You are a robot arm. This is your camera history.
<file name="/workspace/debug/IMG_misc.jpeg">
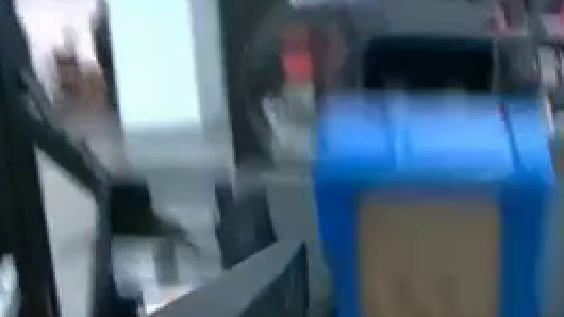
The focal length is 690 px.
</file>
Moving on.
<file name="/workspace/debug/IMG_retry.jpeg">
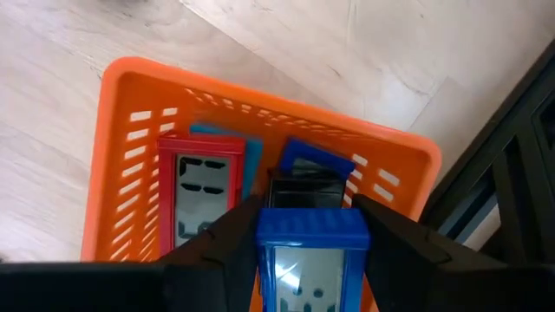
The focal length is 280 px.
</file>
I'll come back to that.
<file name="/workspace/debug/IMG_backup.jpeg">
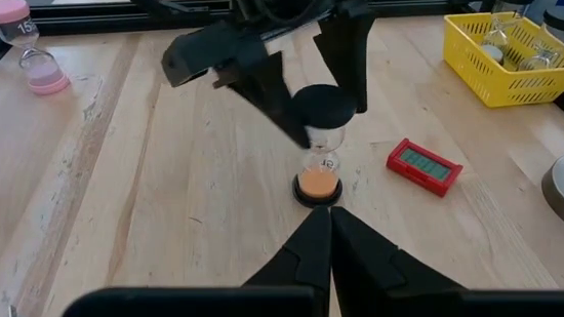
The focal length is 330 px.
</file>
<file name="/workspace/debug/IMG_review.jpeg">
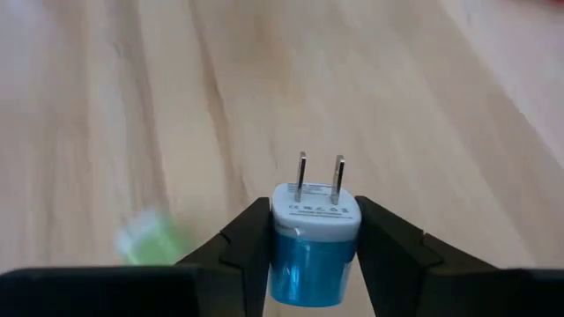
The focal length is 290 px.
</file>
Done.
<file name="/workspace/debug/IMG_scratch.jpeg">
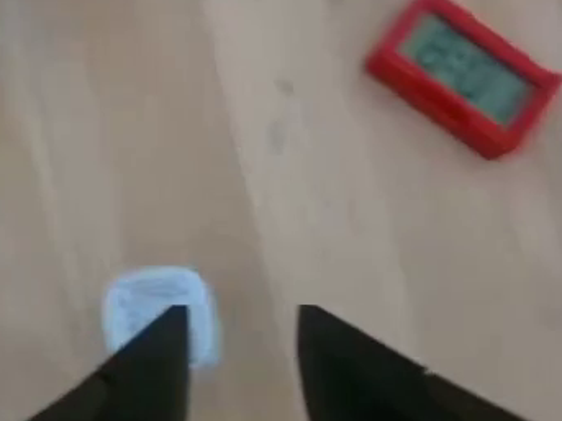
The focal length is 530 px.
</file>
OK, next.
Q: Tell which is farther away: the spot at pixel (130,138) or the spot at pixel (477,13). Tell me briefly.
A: The spot at pixel (477,13), by depth.
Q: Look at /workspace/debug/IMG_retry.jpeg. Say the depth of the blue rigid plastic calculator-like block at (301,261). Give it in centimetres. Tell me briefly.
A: It's roughly 8.7 cm from the lens.
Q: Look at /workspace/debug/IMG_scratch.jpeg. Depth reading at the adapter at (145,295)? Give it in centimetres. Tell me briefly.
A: Approximately 17.4 cm.
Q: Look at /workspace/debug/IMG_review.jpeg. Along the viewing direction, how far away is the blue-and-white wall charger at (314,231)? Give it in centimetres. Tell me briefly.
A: The blue-and-white wall charger at (314,231) sits about 8.8 cm away.
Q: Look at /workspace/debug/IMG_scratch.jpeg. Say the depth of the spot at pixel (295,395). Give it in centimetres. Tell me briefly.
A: Depth: 18.1 cm.
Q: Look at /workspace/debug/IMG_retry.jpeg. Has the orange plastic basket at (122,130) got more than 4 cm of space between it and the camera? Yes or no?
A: Yes.
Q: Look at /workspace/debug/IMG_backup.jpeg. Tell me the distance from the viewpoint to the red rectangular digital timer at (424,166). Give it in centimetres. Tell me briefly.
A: The red rectangular digital timer at (424,166) sits about 31.6 cm away.
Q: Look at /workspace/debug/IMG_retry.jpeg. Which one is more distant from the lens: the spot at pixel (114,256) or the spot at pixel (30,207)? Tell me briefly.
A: The spot at pixel (30,207).
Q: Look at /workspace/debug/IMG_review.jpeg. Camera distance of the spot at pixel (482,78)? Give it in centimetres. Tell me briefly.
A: Around 20.0 cm.
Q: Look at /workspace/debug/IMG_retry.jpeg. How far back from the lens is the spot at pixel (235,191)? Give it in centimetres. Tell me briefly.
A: The camera is 11.6 cm from the spot at pixel (235,191).
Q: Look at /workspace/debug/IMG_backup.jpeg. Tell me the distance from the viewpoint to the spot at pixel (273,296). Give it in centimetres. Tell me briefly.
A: That's 3.4 cm.
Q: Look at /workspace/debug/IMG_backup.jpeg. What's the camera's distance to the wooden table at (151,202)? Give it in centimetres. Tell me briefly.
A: It's about 30.6 cm away.
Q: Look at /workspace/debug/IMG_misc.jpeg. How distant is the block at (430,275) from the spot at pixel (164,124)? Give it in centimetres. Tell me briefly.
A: The distance is about 456.9 cm.
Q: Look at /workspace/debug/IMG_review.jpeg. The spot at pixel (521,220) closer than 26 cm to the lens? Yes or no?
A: Yes.
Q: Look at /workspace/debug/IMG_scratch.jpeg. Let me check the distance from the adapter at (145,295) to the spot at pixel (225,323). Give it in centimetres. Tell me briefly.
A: About 2.9 cm apart.
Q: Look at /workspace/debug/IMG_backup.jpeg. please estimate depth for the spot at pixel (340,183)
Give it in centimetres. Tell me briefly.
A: It's about 30.8 cm away.
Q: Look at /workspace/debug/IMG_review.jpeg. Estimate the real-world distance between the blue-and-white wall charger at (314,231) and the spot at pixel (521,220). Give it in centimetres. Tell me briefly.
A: Close to 15.3 cm.
